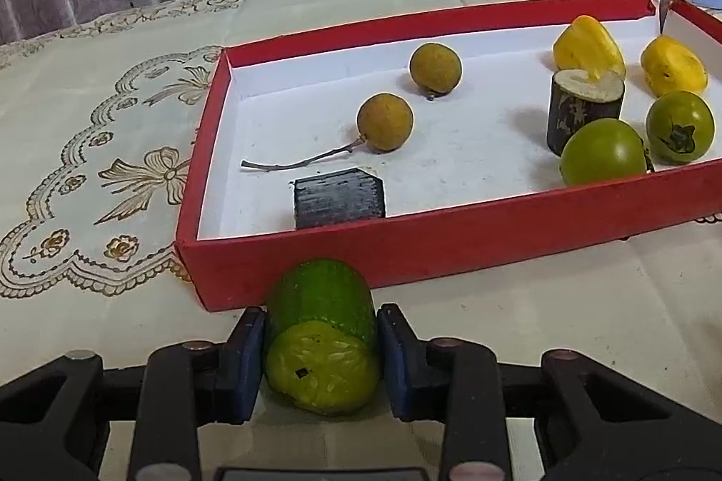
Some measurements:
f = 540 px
Which way, up or down in the image, would the thin twig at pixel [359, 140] have to slide to end up at the red tray at pixel [232, 266]? Answer: down
The thin twig: which way does the red tray at pixel [232, 266] have to move to get there, right or left? Answer: right
Tell me if the cut green fruit at pixel [319, 366] is up or down from the red tray at pixel [232, 266] in this photo. Answer: down
The cut green fruit at pixel [319, 366] is the target. Does the thin twig need to go farther from the camera or closer to it to reach it? Answer with one word. Answer: closer
Is the cut green fruit at pixel [319, 366] skinnier than 1.5 centimeters? Answer: no
